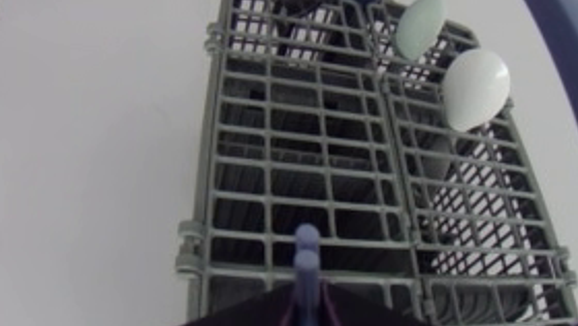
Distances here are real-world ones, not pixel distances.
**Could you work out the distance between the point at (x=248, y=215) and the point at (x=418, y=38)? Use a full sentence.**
The point at (x=418, y=38) lies at a distance from the point at (x=248, y=215) of about 11.8 centimetres.

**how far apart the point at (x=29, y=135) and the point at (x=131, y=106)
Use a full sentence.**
Going straight from the point at (x=29, y=135) to the point at (x=131, y=106) covers 7.5 centimetres.

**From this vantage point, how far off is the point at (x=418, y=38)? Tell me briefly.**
The scene depth at the point at (x=418, y=38) is 20.7 centimetres.

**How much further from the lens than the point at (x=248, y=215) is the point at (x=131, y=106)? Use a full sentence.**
Measured from the camera, the point at (x=131, y=106) sits behind the point at (x=248, y=215) by 16.4 centimetres.

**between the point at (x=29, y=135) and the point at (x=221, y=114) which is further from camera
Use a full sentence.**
Of the point at (x=29, y=135) and the point at (x=221, y=114), the one with the larger depth is the point at (x=29, y=135).

